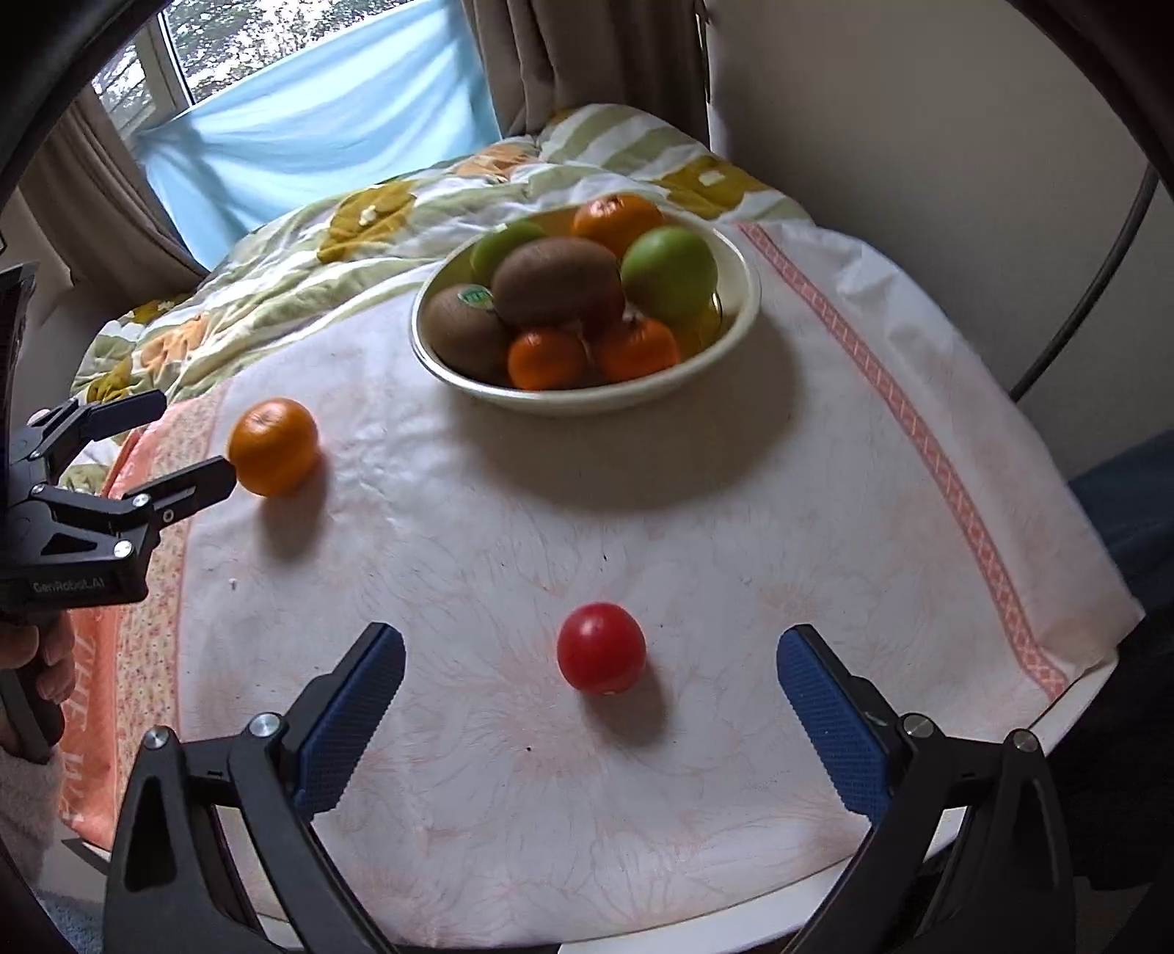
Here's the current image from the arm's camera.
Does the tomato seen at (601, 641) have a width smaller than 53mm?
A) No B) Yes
B)

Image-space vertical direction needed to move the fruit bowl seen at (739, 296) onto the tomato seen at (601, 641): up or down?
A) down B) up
A)

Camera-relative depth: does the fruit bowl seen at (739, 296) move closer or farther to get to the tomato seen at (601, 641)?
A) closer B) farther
A)

